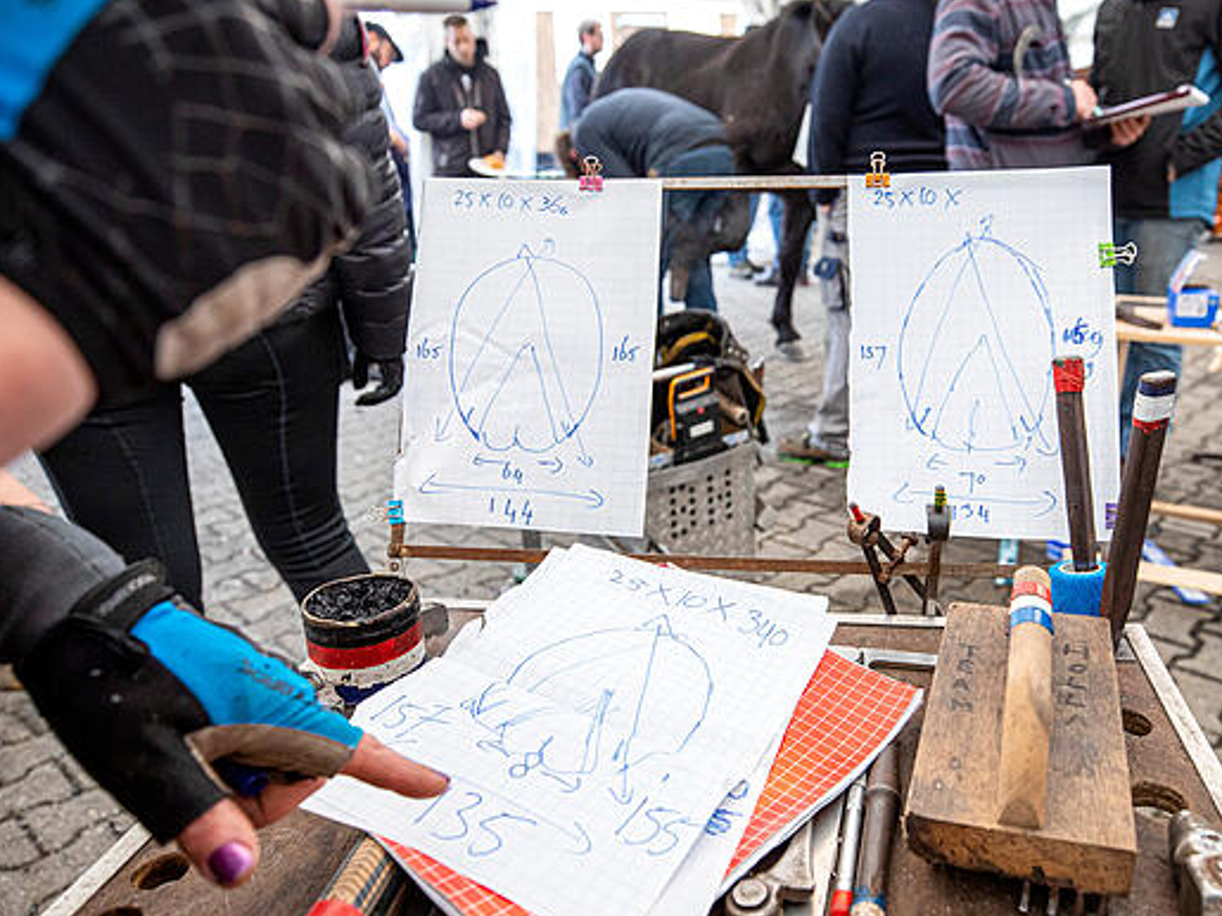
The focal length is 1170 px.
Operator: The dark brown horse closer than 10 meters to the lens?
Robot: yes
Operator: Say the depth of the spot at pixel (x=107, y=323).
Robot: 0.64 meters
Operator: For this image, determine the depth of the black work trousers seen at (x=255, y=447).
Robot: 1.82 meters
